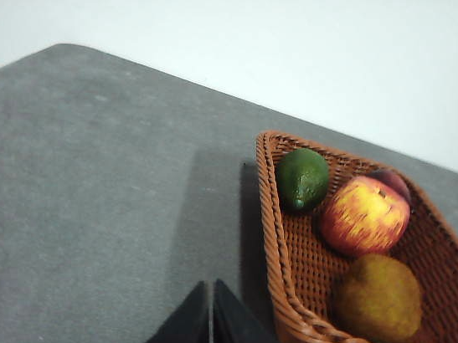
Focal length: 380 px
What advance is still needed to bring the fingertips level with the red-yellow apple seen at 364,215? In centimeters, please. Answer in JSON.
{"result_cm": 19.5}
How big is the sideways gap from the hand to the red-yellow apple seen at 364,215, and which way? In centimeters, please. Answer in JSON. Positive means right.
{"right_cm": 12.9}
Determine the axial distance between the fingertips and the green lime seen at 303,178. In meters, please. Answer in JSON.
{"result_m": 0.248}
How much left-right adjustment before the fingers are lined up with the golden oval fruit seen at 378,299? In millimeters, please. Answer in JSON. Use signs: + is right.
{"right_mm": 112}
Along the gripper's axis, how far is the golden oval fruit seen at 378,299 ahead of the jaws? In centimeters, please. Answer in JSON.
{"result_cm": 11.3}
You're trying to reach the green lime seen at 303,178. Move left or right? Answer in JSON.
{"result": "right"}
